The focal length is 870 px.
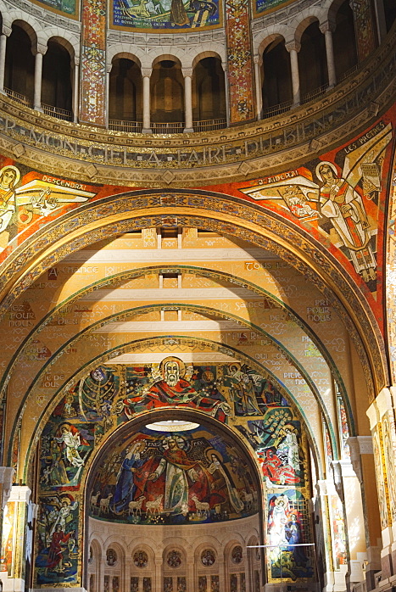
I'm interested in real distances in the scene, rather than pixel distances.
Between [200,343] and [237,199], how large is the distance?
329 inches

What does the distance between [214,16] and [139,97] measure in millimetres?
2636

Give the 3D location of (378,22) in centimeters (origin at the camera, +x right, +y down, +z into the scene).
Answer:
(358, -541, 1700)

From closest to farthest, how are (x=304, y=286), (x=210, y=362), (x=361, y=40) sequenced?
(x=361, y=40)
(x=304, y=286)
(x=210, y=362)

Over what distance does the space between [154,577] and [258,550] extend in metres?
4.99

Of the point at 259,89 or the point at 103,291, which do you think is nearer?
the point at 259,89

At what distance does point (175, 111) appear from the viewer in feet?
68.8

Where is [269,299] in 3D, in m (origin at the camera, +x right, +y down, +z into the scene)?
(1.96, 0.10, 24.09)

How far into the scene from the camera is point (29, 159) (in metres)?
18.2

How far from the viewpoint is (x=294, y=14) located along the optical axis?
19453mm

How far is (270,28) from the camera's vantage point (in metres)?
19.7

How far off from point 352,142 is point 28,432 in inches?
541

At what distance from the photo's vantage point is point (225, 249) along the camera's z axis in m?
23.6

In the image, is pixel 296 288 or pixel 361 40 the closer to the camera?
pixel 361 40

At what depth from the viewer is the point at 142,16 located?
67.2ft

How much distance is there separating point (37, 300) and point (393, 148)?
10.8 m

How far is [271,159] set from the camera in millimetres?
18753

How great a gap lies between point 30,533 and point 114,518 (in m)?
6.77

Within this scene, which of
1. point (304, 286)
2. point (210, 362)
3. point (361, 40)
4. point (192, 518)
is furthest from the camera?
point (192, 518)

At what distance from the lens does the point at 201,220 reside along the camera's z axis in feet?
67.4

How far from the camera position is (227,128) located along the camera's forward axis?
1925 centimetres

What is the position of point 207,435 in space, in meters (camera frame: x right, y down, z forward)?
(0.35, 5.27, 33.40)

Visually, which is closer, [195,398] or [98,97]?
[98,97]
